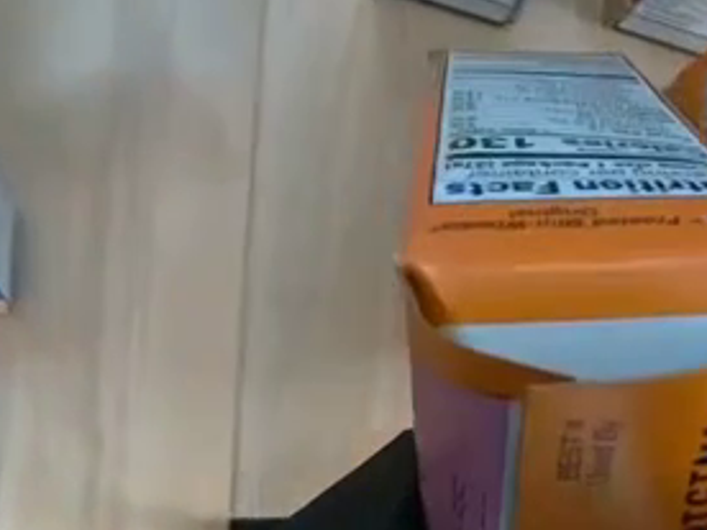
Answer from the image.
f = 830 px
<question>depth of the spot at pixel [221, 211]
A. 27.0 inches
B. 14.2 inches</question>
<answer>B</answer>
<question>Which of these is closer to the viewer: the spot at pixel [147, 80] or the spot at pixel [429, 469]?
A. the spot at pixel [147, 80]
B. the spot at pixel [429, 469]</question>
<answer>B</answer>
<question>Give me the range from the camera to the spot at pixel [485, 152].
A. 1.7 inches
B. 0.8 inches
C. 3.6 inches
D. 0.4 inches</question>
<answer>C</answer>
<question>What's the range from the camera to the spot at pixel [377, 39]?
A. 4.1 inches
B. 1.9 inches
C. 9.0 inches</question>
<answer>C</answer>
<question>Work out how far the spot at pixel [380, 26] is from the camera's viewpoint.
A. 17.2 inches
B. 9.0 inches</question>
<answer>B</answer>
